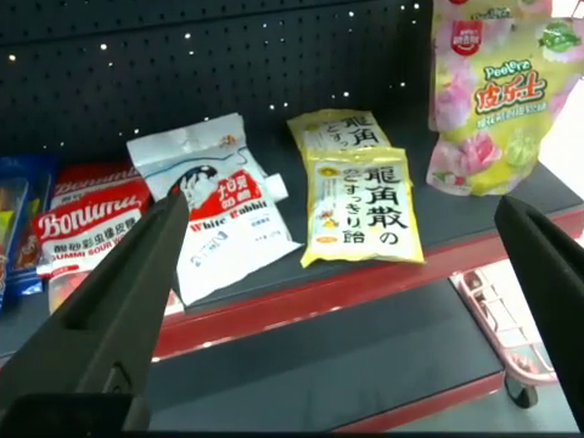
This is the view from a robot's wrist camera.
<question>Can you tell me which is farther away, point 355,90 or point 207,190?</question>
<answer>point 355,90</answer>
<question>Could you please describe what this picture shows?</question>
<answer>A gripper's two dark fingers are in front of a dark store shelf with a red edge, which holds several colourful bags of candy, with a pegboard panel behind them.</answer>
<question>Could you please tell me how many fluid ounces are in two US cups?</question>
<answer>16 fluid ounces</answer>
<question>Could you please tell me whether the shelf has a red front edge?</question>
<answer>Yes, the shelf has a red front edge.</answer>
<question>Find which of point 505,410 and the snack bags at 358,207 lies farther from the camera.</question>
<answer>point 505,410</answer>
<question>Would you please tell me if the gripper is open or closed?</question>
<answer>The gripper is open.</answer>
